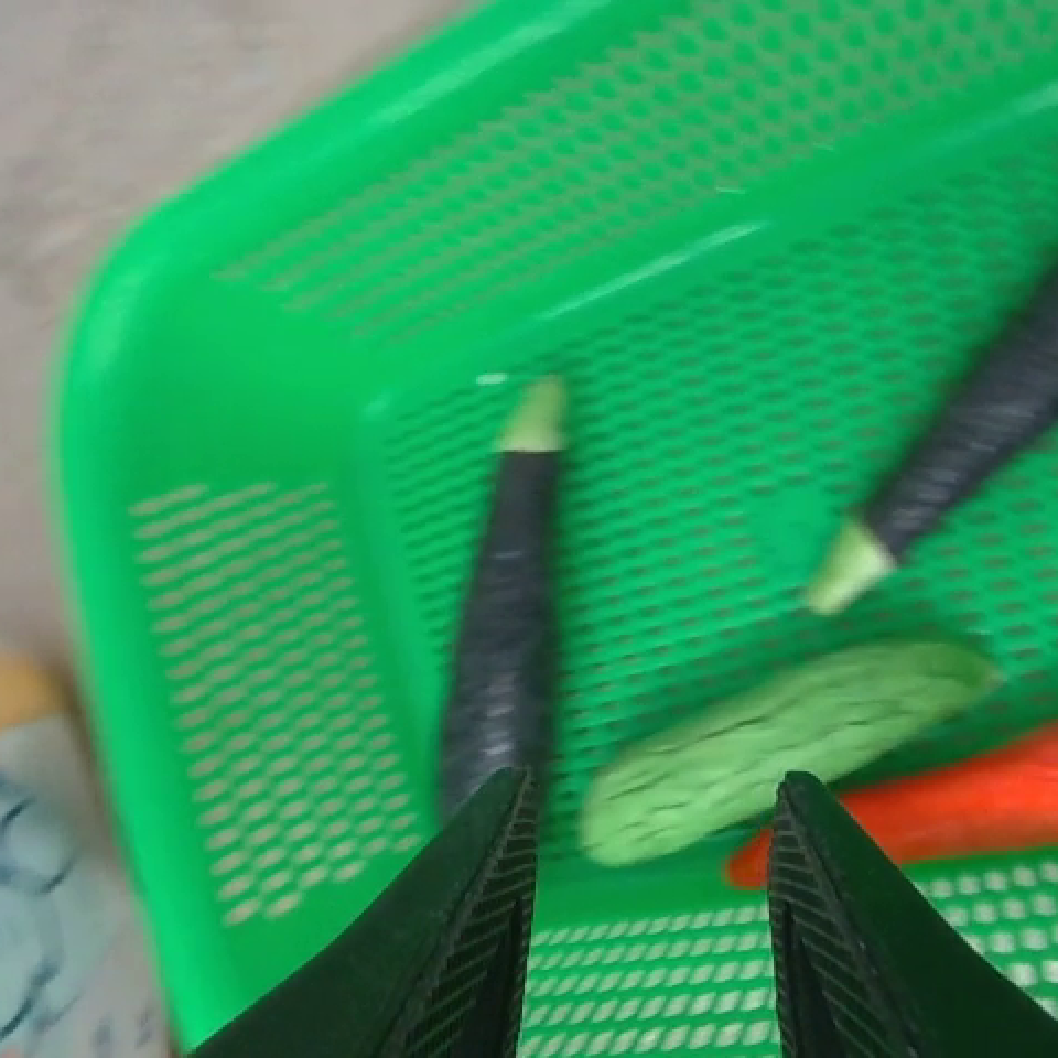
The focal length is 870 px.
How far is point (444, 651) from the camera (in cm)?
31.4
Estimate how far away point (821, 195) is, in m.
0.259
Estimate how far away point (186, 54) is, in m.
0.360
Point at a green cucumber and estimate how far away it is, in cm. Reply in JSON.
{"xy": [799, 739], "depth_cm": 23.2}
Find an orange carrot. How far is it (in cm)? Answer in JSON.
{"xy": [1052, 770], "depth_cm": 21.3}
